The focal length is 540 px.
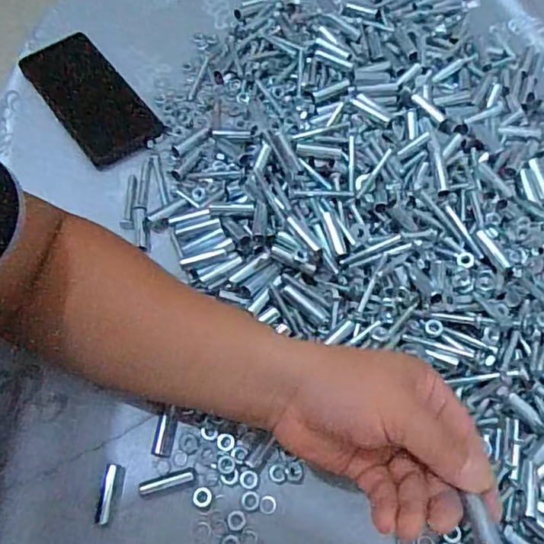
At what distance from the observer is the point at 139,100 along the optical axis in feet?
1.753

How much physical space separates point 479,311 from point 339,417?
17.4cm

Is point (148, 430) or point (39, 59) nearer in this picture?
point (148, 430)

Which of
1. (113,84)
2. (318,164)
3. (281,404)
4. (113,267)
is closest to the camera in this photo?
(281,404)

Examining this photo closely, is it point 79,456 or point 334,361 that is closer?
point 334,361

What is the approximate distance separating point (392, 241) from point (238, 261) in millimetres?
125

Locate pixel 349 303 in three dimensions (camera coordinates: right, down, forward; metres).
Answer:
(0.062, 0.025, 0.430)

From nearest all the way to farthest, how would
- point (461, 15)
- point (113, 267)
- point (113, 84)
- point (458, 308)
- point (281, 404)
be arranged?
1. point (281, 404)
2. point (113, 267)
3. point (458, 308)
4. point (113, 84)
5. point (461, 15)

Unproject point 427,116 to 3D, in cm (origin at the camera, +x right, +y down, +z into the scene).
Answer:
(14.4, -14.4, 50.0)

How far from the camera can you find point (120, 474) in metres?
0.386

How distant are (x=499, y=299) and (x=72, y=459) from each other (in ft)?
1.106

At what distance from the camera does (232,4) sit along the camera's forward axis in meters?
0.590

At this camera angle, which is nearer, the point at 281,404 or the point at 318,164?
the point at 281,404

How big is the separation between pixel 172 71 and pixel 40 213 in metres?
0.246

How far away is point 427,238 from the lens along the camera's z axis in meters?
0.438

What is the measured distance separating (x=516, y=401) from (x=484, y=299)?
77 millimetres

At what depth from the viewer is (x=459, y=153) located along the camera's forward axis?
0.479m

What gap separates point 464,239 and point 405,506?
228 mm

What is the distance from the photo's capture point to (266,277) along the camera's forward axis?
43.7cm

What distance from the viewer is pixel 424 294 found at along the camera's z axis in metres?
0.415

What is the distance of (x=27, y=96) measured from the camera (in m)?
0.530

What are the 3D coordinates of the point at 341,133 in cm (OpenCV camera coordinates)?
(6.1, -12.1, 47.4)

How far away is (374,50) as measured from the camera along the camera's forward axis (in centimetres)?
54.4
